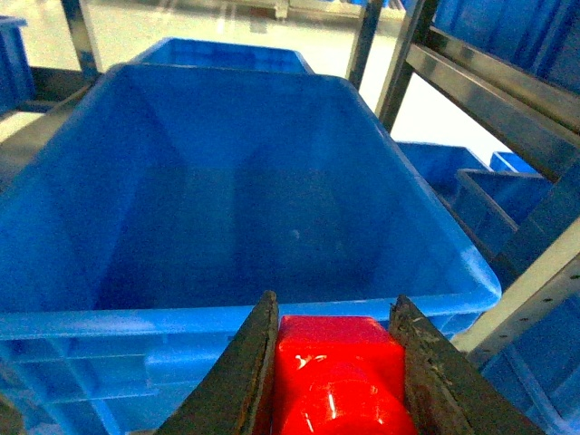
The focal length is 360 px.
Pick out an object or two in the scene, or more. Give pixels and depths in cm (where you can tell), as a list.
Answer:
- steel shelf (535,299)
- large dark blue crate (245,236): 50.2 cm
- glossy red block (337,371): 7.4 cm

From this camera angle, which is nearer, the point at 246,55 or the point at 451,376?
the point at 451,376

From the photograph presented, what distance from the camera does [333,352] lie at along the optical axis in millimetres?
81

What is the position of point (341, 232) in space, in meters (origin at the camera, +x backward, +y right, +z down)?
(-0.527, 0.067, 0.009)

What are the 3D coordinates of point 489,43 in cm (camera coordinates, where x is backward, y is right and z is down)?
(-70.4, 37.9, -35.8)

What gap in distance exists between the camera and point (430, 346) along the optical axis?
0.250ft

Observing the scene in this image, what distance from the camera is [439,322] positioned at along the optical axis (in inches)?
8.75

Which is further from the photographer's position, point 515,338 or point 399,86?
point 399,86

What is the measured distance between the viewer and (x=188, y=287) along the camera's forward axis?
426 mm

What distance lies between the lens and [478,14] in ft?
2.424

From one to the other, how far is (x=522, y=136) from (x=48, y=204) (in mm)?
588

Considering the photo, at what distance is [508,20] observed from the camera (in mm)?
658

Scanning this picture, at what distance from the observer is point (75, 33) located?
0.831m

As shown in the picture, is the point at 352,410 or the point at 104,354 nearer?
the point at 352,410

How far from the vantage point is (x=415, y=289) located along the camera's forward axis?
1.000ft

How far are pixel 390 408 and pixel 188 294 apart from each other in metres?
0.381

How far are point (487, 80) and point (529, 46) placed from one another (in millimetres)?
77

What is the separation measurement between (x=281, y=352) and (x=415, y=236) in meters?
0.255
